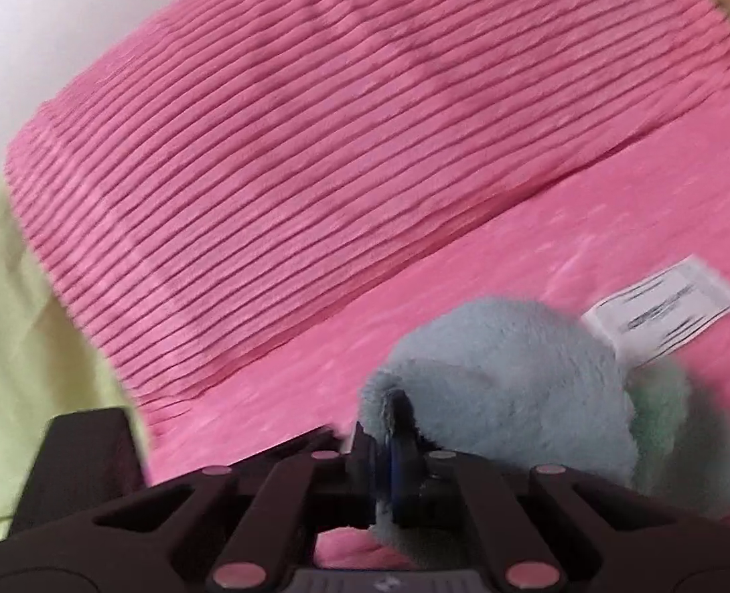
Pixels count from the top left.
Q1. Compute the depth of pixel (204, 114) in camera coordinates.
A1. 53.7 centimetres.

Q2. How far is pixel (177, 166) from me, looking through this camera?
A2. Its depth is about 54.8 centimetres.

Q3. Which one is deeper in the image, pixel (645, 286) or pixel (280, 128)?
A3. Pixel (280, 128) sits farther back.

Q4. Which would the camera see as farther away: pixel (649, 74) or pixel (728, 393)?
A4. Pixel (649, 74), I'd say.

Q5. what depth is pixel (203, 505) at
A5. Somewhere near 7.4 centimetres.

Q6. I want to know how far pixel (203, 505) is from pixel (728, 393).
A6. Best guess: 21.7 centimetres.

